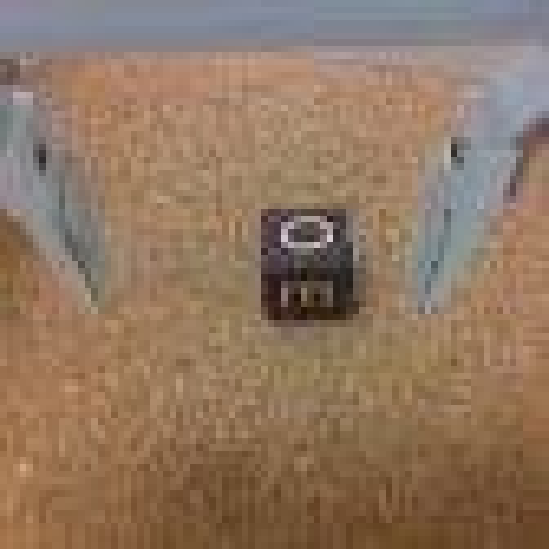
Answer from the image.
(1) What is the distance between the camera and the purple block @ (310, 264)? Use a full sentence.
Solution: Looking through the camera, the purple block @ (310, 264) is about 0.266m away.
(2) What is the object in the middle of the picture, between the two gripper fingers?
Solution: It is a dark purple cube with yellow markings on its faces.
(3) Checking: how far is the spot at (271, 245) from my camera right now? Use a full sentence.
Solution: The picture puts the spot at (271, 245) at a depth of 0.271m.
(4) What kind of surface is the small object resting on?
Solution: It is resting on a speckled tan surface that looks like cork.
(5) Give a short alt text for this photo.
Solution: Lettered purple cube between open gripper jaws
